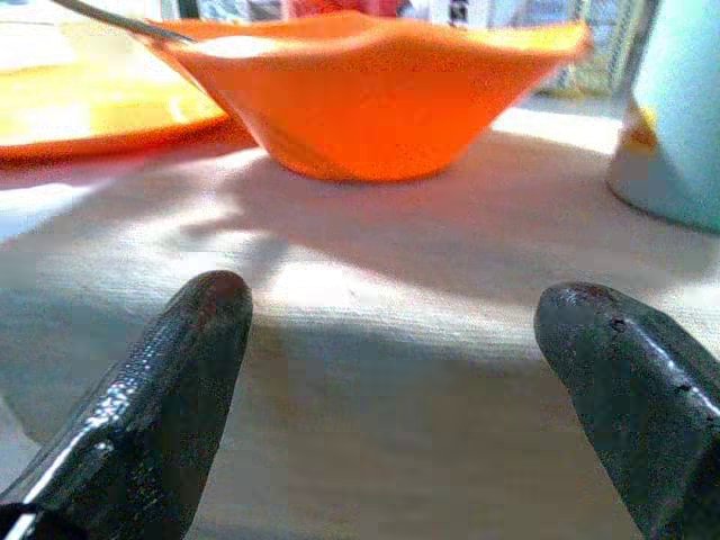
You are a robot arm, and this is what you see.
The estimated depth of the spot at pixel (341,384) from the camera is 11.4 centimeters.
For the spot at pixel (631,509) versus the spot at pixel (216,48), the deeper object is the spot at pixel (216,48).
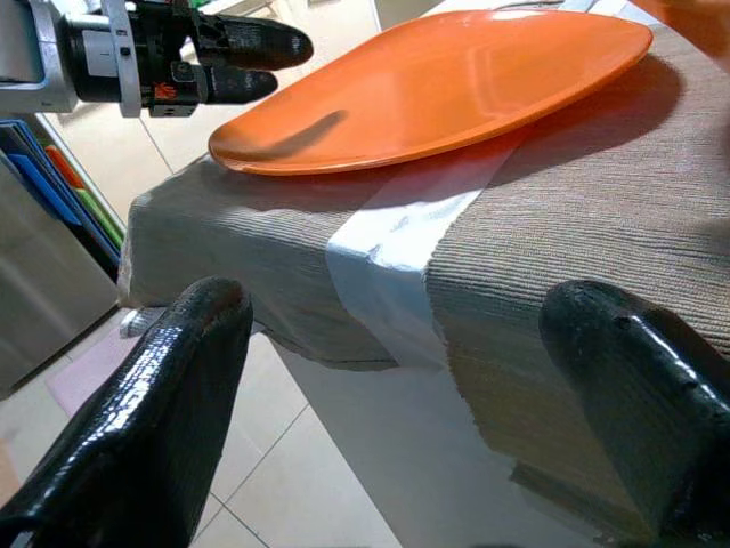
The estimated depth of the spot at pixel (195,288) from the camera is 9.2 centimeters.
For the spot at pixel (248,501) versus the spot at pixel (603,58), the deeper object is the spot at pixel (248,501).
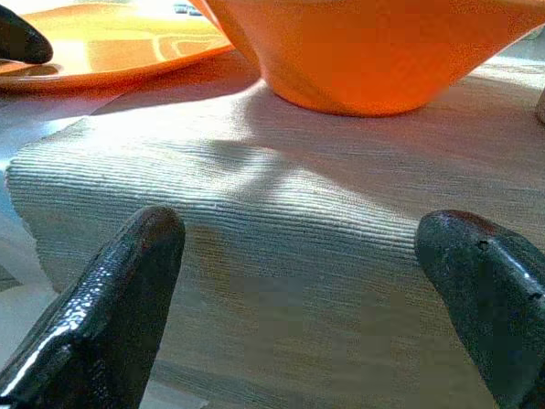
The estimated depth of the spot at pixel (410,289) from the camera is 10.7 centimeters.
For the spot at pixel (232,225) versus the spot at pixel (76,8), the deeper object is the spot at pixel (76,8).
